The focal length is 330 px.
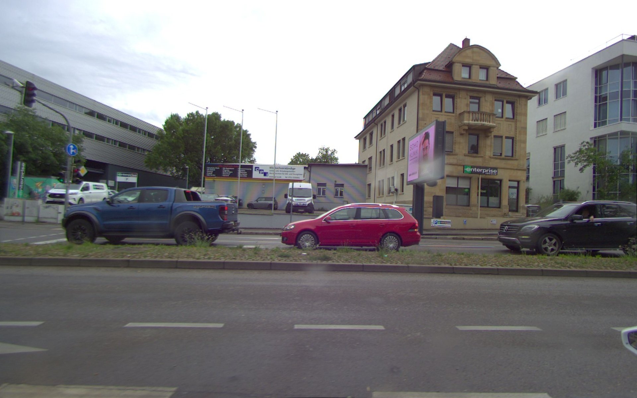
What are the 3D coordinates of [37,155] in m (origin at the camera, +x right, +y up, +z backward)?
(-33.13, 5.13, -38.19)

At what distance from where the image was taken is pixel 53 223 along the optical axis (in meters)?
18.6

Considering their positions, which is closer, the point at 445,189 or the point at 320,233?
the point at 320,233

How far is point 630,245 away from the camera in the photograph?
8590 mm

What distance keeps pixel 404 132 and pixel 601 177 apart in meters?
19.9

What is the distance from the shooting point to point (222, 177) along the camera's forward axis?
40.2 meters

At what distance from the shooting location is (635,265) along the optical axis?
7654mm

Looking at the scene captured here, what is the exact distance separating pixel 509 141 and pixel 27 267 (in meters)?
32.5

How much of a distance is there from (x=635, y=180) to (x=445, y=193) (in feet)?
55.4

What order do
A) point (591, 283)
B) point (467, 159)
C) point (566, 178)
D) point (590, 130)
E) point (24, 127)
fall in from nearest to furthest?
point (591, 283) < point (467, 159) < point (590, 130) < point (566, 178) < point (24, 127)

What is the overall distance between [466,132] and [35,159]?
163 feet

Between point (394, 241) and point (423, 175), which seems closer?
point (394, 241)

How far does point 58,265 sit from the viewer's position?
6.86 m

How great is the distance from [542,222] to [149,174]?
7219 cm

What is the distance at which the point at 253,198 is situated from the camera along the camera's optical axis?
1467 inches

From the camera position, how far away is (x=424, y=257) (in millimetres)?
7588

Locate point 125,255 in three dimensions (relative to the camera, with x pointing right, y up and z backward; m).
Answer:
(-4.26, -1.13, -7.14)

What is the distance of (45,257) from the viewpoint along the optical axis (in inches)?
271

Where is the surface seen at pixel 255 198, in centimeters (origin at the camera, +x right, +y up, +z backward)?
(-741, 33, -3731)

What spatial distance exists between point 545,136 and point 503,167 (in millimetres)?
13809

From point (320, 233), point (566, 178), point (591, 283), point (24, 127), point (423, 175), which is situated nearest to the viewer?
point (591, 283)

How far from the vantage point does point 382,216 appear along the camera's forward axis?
10.2 m
